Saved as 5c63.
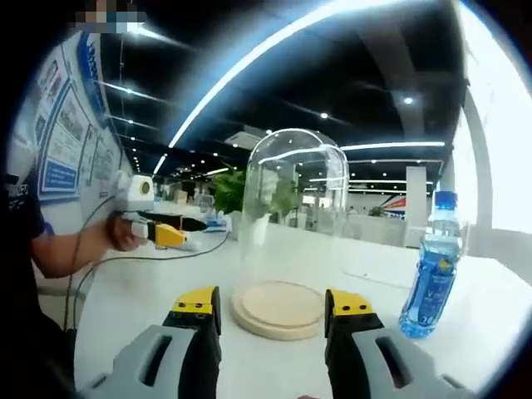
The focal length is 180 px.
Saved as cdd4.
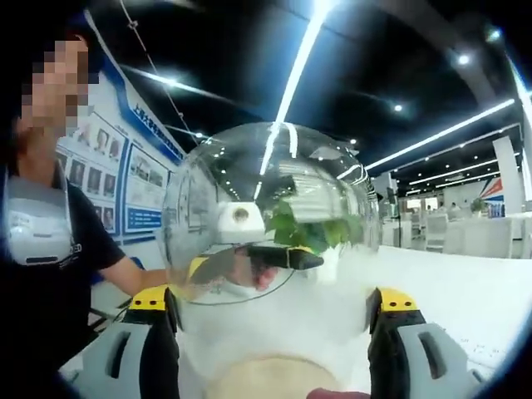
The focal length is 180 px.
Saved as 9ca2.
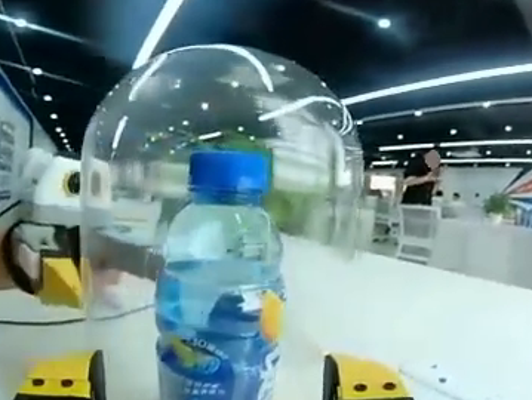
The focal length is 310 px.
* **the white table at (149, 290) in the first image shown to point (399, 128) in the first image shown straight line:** 410 centimetres.
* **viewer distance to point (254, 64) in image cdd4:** 173 centimetres.
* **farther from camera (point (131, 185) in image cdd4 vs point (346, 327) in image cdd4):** Point (131, 185) in image cdd4.
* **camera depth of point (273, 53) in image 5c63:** 172 centimetres.
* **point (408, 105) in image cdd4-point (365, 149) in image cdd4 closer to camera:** Point (408, 105) in image cdd4.
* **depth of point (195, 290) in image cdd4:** 7 centimetres.
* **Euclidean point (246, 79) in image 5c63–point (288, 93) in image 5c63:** 77 centimetres.
